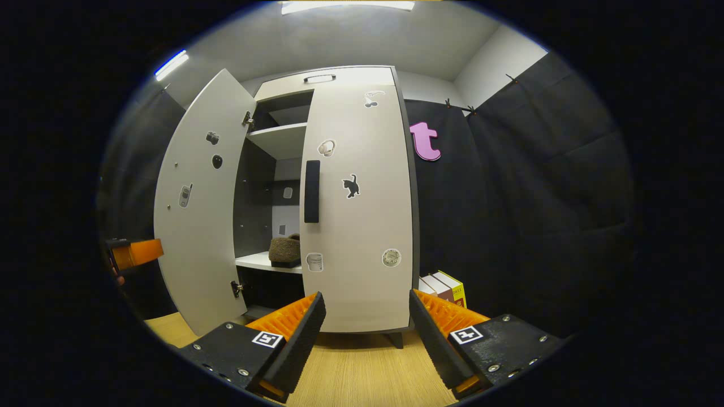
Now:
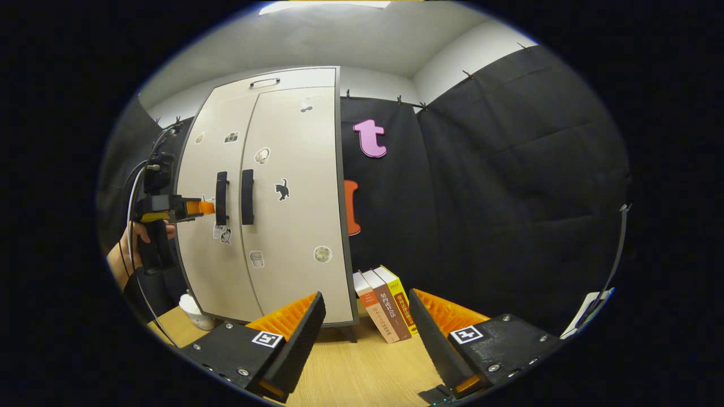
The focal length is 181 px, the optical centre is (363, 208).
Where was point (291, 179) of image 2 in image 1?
[360, 175]
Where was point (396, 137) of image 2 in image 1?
[448, 140]
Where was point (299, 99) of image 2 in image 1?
[361, 94]
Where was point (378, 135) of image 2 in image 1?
[431, 138]
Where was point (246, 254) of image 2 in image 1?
[304, 257]
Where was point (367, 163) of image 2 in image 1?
[422, 166]
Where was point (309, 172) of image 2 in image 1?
[380, 169]
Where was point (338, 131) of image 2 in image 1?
[407, 128]
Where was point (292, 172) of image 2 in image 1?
[361, 167]
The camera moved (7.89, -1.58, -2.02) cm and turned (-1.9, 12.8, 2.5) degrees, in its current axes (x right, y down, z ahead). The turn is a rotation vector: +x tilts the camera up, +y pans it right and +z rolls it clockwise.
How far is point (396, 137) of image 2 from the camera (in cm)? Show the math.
In image 1: (448, 140)
Lens distortion: too large to triangulate
Depth by eye ~ 103.6 cm
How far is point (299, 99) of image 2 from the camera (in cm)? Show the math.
In image 1: (361, 94)
Lens distortion: too large to triangulate
Depth by eye ~ 44.7 cm
